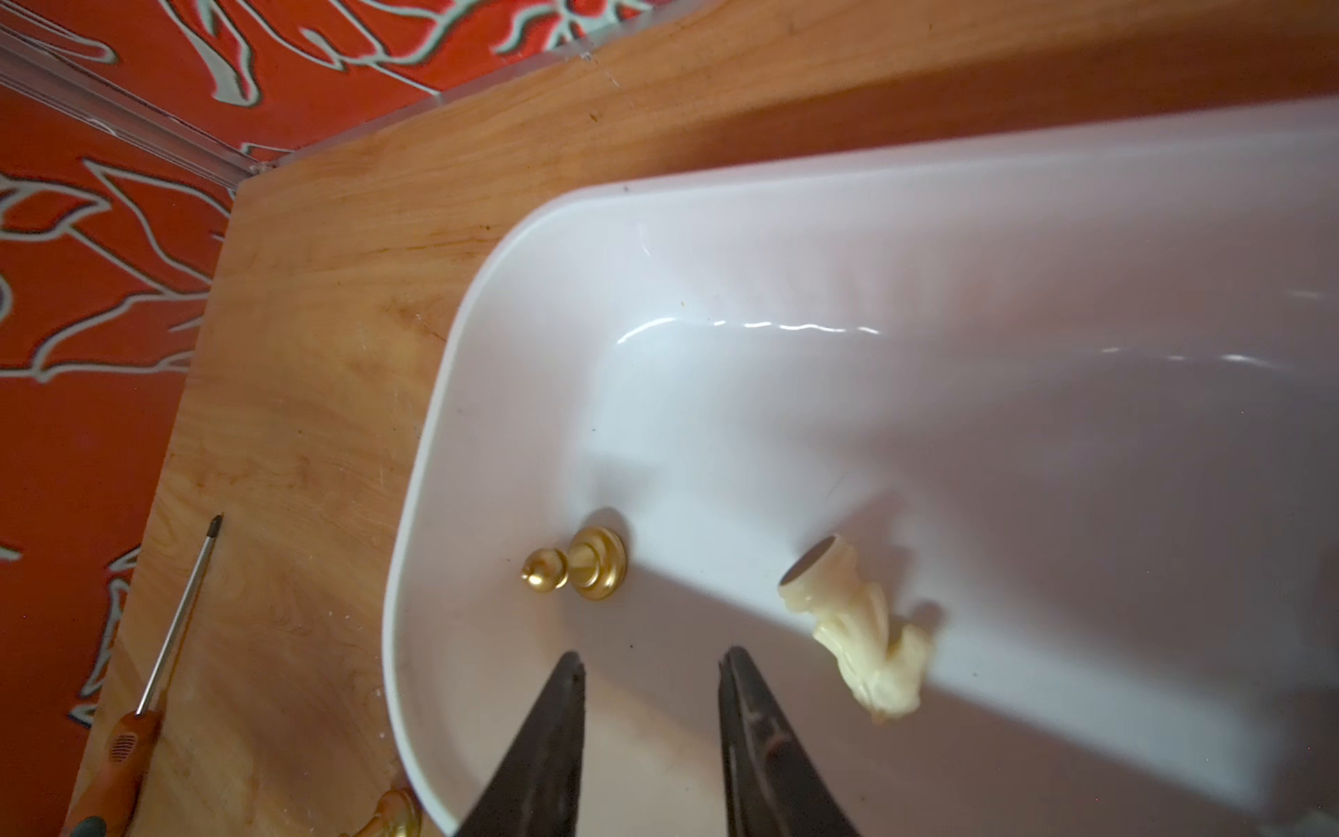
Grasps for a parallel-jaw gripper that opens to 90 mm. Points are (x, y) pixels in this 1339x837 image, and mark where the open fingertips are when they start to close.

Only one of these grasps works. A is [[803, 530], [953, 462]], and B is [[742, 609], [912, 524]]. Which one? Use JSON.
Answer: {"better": "B", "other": "slips"}

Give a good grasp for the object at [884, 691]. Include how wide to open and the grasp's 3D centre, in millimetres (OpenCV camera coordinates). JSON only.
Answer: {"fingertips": [[763, 651], [935, 555]], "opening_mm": 56, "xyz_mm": [54, 53, 134]}

